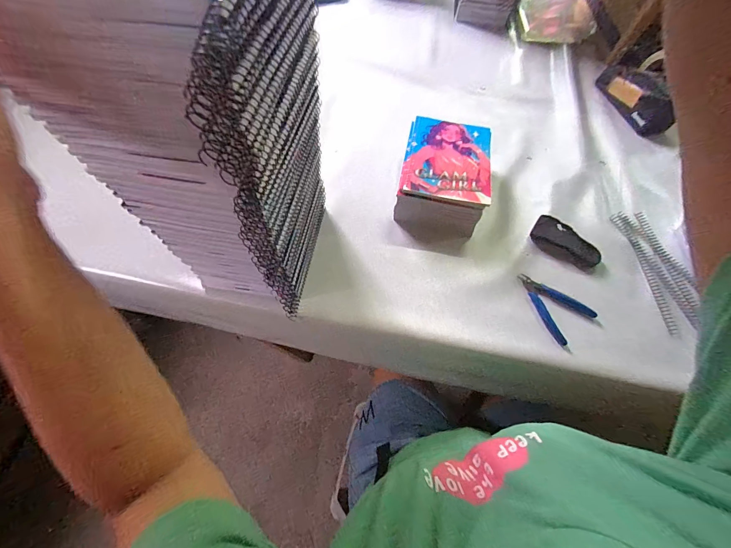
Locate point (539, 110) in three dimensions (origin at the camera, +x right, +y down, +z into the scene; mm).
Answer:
(387, -365, 690)

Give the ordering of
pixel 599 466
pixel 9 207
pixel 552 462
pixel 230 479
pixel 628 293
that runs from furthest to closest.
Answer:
pixel 230 479
pixel 628 293
pixel 552 462
pixel 599 466
pixel 9 207

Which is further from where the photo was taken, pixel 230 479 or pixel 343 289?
pixel 230 479

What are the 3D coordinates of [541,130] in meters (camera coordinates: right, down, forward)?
(0.374, -0.305, 0.657)

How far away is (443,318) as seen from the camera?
488mm

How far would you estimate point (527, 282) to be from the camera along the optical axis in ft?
1.681

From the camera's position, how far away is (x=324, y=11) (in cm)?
87.7

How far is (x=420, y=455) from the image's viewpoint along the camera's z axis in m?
0.467

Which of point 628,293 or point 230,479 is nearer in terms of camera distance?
point 628,293

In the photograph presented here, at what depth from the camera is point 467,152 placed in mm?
557

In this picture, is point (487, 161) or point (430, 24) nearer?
point (487, 161)

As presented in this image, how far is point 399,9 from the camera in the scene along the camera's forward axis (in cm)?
90.9

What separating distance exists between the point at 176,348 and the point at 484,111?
2.805ft

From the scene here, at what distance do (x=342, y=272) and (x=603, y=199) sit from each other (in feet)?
1.725

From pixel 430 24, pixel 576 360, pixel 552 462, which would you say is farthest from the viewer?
pixel 430 24

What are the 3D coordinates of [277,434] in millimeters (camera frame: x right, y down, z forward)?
(-181, 329, 634)

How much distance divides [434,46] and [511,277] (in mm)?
703

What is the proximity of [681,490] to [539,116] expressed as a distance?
719mm

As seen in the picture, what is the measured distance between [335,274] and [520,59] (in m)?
0.769

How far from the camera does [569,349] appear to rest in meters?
0.463

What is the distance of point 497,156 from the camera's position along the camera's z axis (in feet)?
2.219

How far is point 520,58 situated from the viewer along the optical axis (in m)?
0.804

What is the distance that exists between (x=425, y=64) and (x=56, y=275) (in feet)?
2.972
